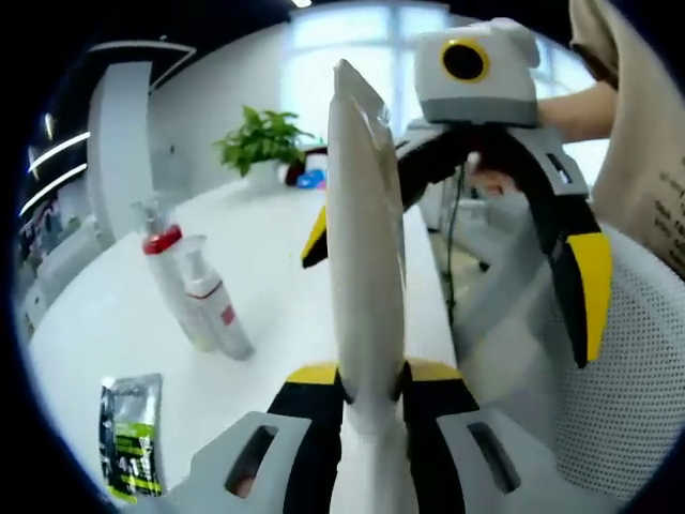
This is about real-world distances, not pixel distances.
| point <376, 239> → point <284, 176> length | 1.02 metres. |
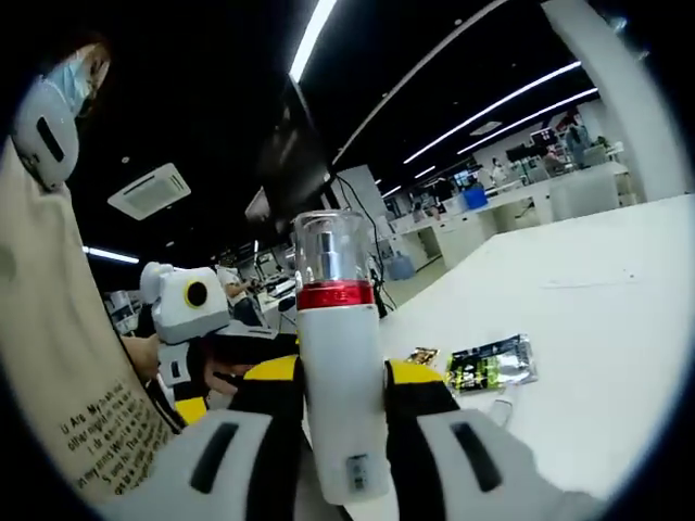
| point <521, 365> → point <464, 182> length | 5.63 metres. |
